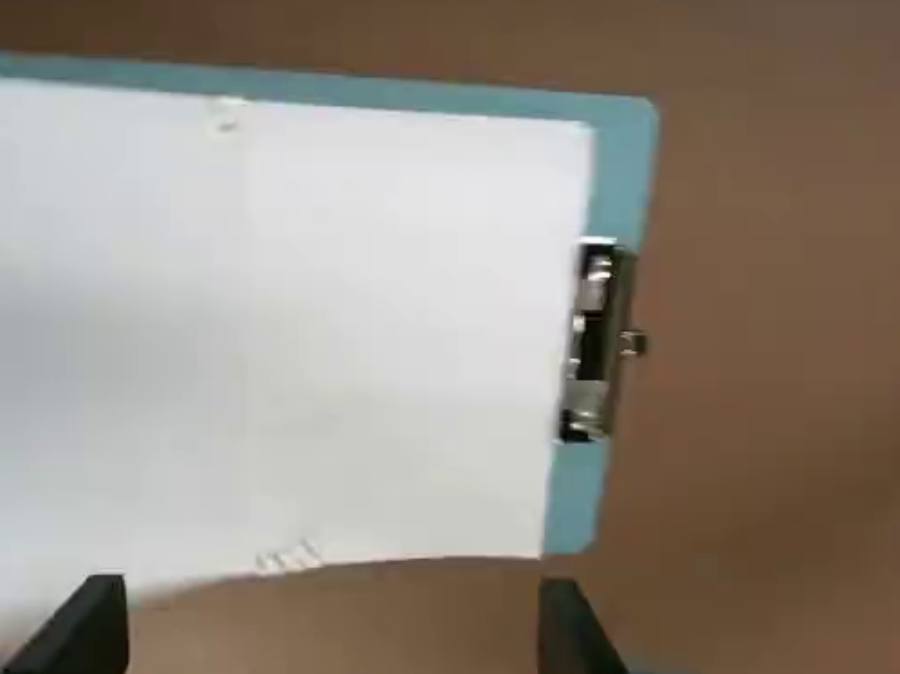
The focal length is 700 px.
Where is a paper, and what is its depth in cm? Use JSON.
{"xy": [193, 334], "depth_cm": 30.9}
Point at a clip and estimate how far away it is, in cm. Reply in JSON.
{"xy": [592, 343], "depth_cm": 32.1}
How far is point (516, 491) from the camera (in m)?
0.342
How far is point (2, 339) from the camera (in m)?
0.302
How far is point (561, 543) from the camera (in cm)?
35.2
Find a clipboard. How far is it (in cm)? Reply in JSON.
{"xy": [615, 172], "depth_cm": 30.7}
